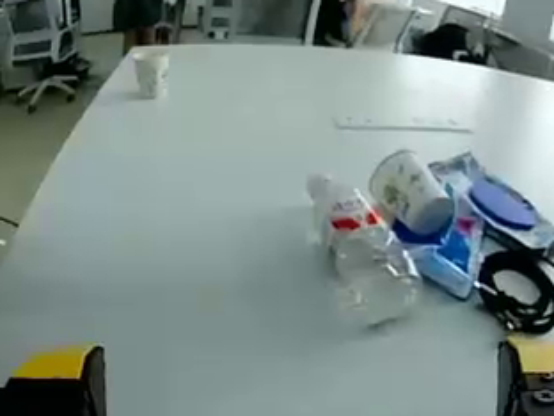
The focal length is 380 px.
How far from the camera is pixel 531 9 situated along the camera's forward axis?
223.3 cm

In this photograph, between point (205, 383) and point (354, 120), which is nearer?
point (205, 383)

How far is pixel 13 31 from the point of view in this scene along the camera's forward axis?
2080 millimetres

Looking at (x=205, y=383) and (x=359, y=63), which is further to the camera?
(x=359, y=63)

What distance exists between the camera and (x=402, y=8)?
185.4 cm

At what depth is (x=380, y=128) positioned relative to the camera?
622 mm

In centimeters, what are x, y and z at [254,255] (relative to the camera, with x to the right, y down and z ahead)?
(-2.1, 4.5, 36.1)

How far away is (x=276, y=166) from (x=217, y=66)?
0.481 metres

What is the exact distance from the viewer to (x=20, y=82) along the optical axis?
2.713 meters

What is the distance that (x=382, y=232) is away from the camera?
1.044ft

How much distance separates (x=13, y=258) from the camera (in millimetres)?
319

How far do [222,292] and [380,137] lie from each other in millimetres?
399

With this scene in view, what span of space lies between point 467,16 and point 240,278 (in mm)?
3082

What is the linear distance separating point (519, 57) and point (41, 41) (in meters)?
3.552

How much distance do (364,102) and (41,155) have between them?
2.018 meters

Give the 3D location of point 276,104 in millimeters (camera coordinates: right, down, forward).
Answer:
(-2, -192, 679)

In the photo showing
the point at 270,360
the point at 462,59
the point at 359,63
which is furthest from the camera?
the point at 462,59

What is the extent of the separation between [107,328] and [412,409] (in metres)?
0.246

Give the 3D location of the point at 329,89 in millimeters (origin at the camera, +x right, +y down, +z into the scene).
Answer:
(111, -249, 765)

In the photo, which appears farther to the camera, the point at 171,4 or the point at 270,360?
the point at 171,4

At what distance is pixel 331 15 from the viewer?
1.846 metres

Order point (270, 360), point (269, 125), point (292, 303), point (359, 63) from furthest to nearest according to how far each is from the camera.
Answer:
point (359, 63)
point (269, 125)
point (292, 303)
point (270, 360)

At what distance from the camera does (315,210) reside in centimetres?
39.2
